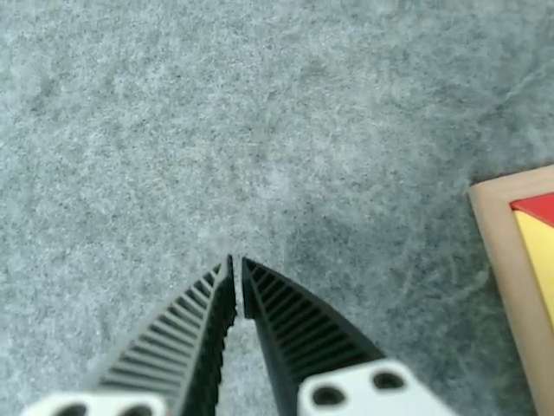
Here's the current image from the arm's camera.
Along the camera's optical axis, how much farther is the spot at 231,74 than the spot at 361,301?
0.025 metres
Is the spot at 189,125 or the spot at 469,348 the nearer one?
The spot at 469,348
For the log: distance between the spot at 92,328 and the spot at 189,125?
0.099 metres
